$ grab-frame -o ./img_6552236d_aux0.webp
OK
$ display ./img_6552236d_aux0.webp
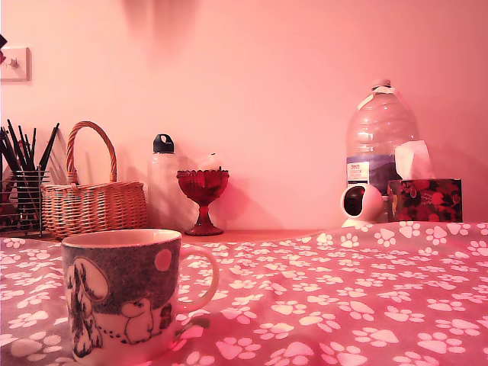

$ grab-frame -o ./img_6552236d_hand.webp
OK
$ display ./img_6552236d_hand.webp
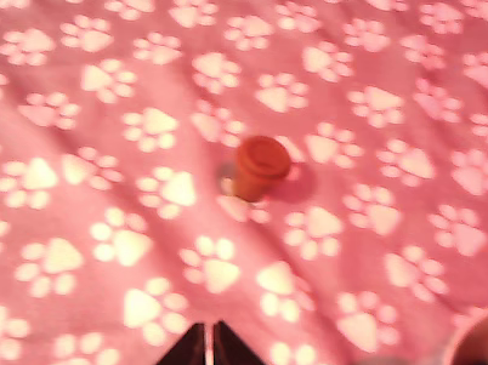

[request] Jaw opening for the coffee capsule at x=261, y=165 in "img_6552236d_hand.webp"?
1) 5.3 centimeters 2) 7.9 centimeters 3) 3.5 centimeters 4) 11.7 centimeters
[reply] 3
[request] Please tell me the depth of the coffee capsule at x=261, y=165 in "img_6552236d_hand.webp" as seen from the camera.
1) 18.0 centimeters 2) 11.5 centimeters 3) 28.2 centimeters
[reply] 3
